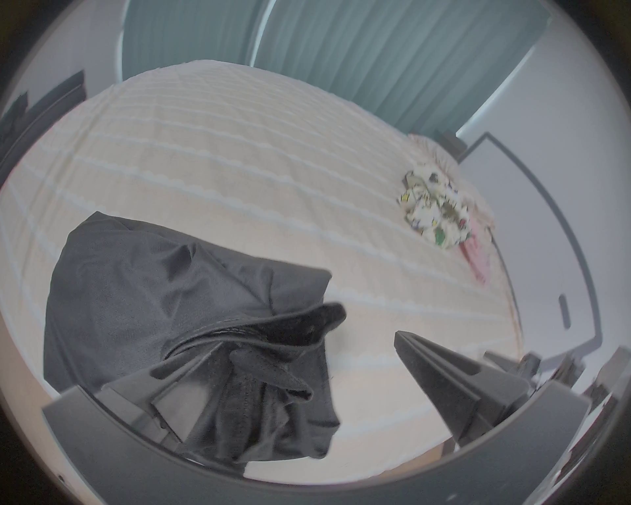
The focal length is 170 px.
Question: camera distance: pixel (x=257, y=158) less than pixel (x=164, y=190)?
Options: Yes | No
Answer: No

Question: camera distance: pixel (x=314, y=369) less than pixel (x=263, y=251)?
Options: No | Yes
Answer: Yes

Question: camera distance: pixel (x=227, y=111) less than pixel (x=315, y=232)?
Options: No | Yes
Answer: No

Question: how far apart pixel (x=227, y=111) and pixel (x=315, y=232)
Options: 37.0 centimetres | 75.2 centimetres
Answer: 37.0 centimetres

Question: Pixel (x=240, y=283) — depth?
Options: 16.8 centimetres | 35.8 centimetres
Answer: 16.8 centimetres

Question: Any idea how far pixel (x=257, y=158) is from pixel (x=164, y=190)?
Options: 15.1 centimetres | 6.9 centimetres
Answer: 15.1 centimetres

